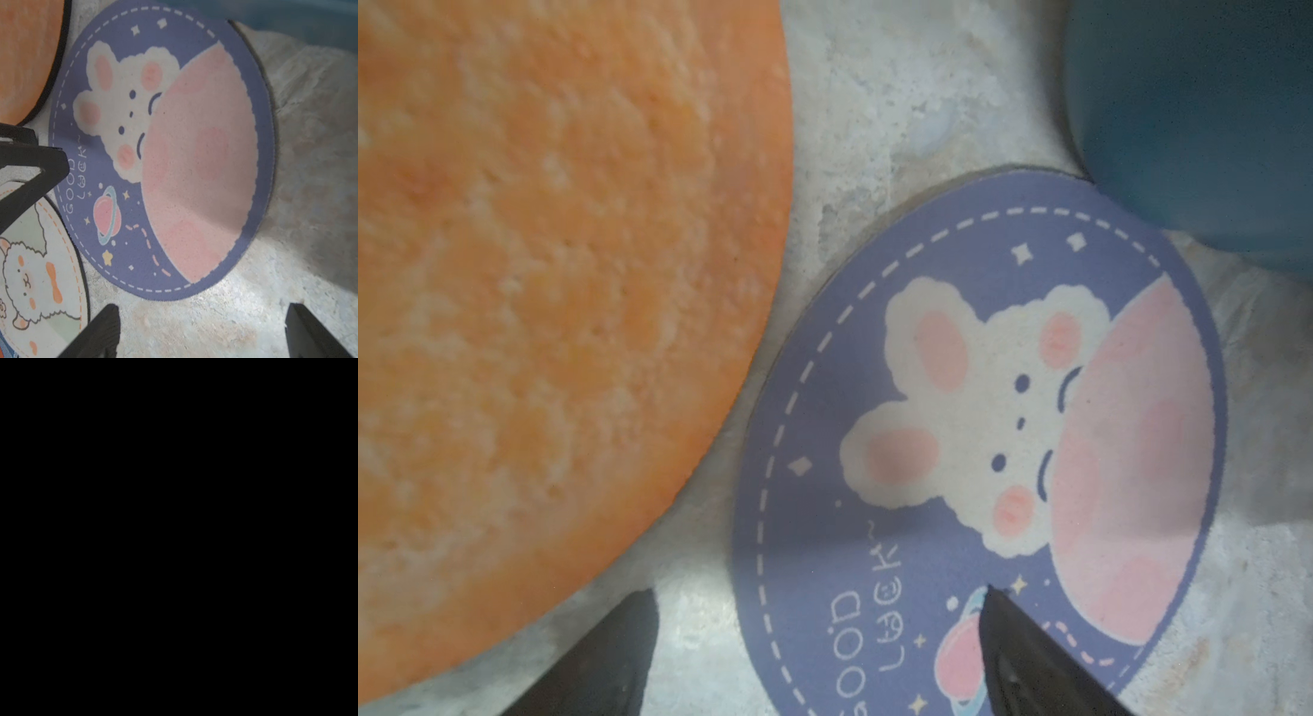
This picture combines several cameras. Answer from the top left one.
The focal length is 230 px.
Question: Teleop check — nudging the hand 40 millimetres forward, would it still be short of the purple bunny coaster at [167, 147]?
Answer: yes

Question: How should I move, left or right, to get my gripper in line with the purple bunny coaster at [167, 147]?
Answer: left

